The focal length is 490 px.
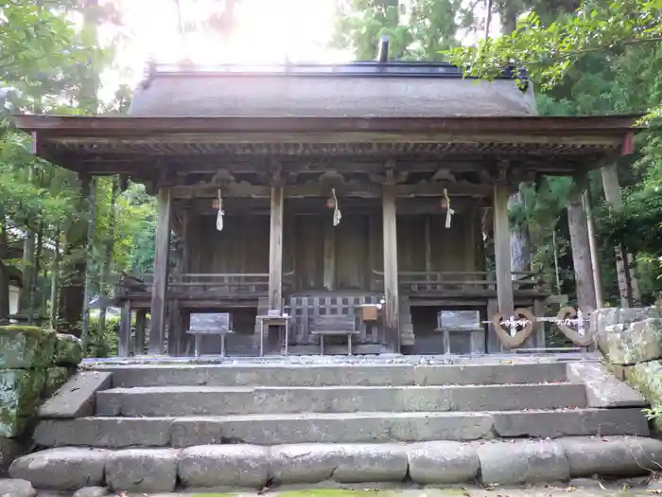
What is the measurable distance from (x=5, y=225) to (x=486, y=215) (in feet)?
33.4

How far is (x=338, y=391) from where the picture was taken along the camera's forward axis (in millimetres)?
4625

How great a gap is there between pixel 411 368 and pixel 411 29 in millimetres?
13850

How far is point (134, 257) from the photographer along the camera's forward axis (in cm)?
1875

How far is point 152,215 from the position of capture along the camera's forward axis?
67.3 feet

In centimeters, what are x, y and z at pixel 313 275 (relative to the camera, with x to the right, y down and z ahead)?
(-37, 56, 1041)

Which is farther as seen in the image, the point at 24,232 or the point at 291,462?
the point at 24,232

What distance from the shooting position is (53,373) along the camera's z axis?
4.70 meters

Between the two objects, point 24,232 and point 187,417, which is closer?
point 187,417

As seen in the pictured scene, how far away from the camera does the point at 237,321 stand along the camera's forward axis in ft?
33.1

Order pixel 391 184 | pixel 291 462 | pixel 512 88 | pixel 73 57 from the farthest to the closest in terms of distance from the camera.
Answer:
pixel 512 88 > pixel 391 184 > pixel 73 57 > pixel 291 462

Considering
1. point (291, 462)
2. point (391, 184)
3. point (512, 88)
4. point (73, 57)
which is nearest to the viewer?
point (291, 462)

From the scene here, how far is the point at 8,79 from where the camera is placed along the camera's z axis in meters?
8.74

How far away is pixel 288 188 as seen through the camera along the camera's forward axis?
8.67 meters

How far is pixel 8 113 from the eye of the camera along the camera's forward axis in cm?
905

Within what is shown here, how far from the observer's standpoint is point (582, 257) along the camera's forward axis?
11.8m

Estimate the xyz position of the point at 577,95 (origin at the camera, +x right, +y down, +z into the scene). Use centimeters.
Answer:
(576, -358, 1148)

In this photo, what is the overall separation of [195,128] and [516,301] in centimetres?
654

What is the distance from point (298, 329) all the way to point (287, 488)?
491 centimetres

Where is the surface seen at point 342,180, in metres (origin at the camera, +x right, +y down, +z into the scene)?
(0.21, -1.21, 8.73)

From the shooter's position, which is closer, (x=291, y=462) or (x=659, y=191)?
(x=291, y=462)

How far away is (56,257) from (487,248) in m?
10.6

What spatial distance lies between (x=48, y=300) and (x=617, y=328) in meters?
12.1
